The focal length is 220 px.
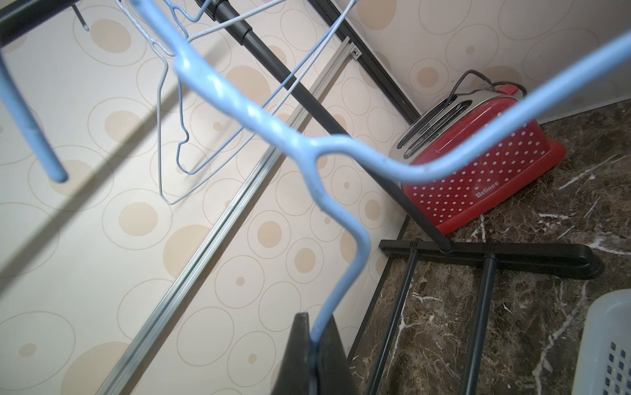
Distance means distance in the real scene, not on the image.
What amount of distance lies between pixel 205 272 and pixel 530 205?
2.125 ft

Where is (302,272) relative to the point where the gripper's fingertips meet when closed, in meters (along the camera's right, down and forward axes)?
(-0.026, 0.122, 0.450)

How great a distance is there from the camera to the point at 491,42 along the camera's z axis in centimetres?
49.0

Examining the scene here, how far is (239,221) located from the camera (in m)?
0.487

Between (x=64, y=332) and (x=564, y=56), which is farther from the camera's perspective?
(x=564, y=56)

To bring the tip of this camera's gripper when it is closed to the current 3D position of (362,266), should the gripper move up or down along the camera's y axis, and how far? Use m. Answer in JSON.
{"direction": "up", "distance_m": 0.028}

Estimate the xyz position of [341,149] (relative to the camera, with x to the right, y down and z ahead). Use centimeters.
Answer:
(0.9, -1.4, 7.1)

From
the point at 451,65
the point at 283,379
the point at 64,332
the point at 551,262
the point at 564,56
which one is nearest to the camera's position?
the point at 283,379

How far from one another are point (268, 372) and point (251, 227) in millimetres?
304

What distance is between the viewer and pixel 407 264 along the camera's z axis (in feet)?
1.860

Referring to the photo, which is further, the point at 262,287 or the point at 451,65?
the point at 451,65

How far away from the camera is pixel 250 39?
0.995ft

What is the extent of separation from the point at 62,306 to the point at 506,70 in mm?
974

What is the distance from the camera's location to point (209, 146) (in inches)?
18.39

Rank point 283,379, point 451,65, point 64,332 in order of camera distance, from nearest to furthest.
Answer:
point 283,379 → point 64,332 → point 451,65

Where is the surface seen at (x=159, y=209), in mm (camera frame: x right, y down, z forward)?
(-293, 22, 420)

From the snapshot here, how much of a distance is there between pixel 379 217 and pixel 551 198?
0.355 meters

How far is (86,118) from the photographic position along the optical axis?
38.3 centimetres

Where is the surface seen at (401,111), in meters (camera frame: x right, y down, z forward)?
(0.287, -0.261, 0.720)

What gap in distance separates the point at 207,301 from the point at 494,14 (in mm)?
806

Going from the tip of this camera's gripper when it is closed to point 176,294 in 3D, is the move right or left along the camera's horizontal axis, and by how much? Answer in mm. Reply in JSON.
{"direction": "left", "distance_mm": 250}

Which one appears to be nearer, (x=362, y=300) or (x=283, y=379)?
(x=283, y=379)

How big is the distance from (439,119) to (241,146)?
0.427m

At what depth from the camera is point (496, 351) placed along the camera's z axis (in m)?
0.339

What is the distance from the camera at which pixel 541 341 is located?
30.9 centimetres

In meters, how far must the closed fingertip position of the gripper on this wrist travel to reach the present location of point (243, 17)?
0.325

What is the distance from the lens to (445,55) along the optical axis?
0.557m
